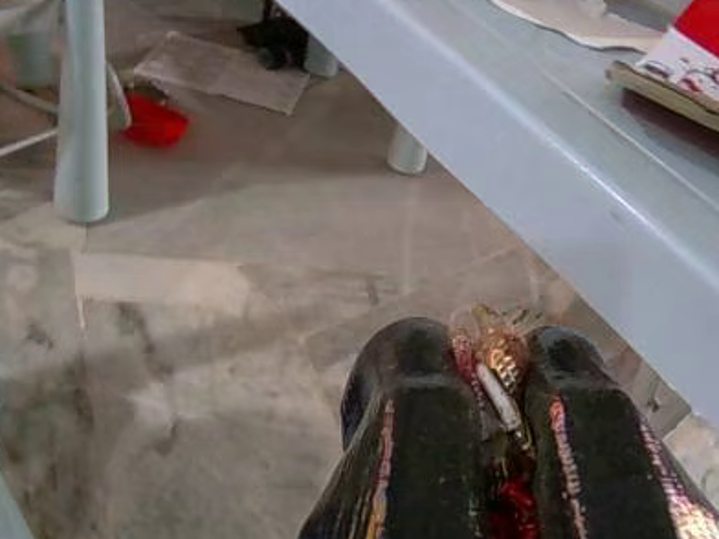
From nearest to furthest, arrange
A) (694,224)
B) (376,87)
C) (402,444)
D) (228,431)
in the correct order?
1. (402,444)
2. (694,224)
3. (376,87)
4. (228,431)

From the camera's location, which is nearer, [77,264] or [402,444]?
[402,444]

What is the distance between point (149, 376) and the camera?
106.3cm

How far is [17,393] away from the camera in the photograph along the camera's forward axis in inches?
39.66

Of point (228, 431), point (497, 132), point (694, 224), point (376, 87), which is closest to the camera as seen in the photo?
point (694, 224)

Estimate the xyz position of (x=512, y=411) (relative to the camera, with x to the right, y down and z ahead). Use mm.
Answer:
(17, 16, 83)

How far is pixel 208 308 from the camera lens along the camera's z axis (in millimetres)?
1180

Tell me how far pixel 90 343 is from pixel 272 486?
0.341 meters

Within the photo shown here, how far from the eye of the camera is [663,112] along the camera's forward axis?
0.973ft

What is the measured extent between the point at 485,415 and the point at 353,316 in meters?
1.149

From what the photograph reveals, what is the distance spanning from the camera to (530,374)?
84 mm

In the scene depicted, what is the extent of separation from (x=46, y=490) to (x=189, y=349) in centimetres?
27.5

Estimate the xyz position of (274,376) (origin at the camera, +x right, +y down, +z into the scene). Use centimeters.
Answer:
(-12.4, 15.7, 110.2)

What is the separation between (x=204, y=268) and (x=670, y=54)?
0.998 meters

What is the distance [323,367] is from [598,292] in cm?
89.7

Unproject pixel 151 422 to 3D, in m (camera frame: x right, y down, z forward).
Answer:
(-0.274, 0.203, 1.007)

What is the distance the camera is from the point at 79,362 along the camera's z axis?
1061 mm

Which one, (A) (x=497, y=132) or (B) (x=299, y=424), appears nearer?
(A) (x=497, y=132)

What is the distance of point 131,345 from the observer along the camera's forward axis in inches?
43.26

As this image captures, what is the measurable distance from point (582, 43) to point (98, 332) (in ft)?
3.048

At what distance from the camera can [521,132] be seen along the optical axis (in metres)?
0.278

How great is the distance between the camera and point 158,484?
945 millimetres

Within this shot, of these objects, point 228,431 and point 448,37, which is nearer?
point 448,37
